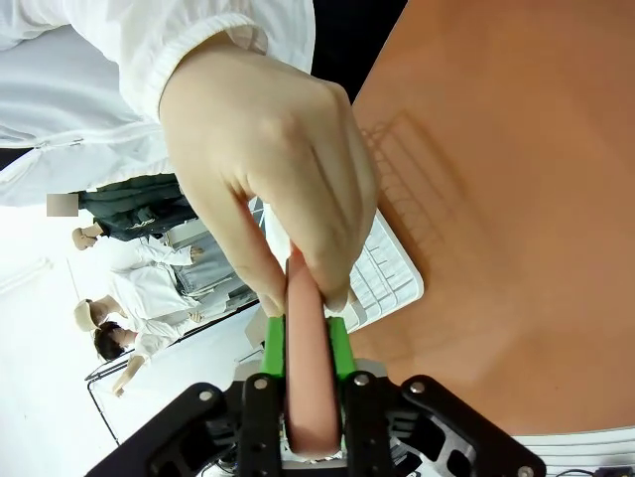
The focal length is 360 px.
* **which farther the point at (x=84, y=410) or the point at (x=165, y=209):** point at (x=84, y=410)
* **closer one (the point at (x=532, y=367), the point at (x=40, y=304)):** point at (x=532, y=367)
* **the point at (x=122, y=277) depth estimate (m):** 1.7
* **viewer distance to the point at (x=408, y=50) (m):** 0.4
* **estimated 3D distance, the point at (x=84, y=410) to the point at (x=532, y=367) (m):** 4.9
